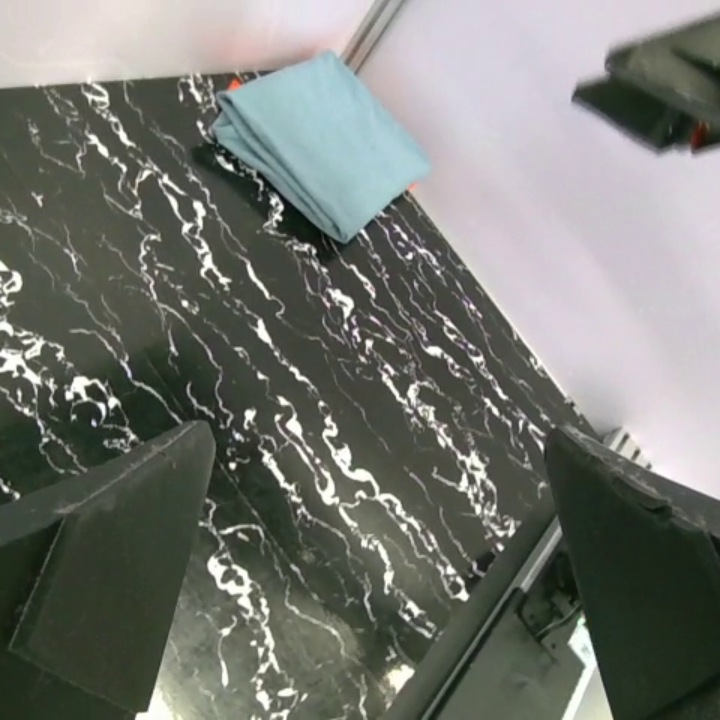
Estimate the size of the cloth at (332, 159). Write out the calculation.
Physical size ~ 21.9 cm
Edges: (259, 78), (379, 211)
Apparent size = sqrt((379 - 259)**2 + (211 - 78)**2) = 179 px
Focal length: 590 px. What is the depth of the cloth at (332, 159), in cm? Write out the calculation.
Distance = focal length * physical size / apparent size = 590 * 21.9 / 179 = 72.2 cm
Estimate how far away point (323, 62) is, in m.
0.817
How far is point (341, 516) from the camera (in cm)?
57.8
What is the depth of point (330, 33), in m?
0.857
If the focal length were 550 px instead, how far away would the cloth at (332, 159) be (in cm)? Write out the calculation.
Distance = focal length * physical size / apparent size = 550 * 21.9 / 179 = 67.3 cm
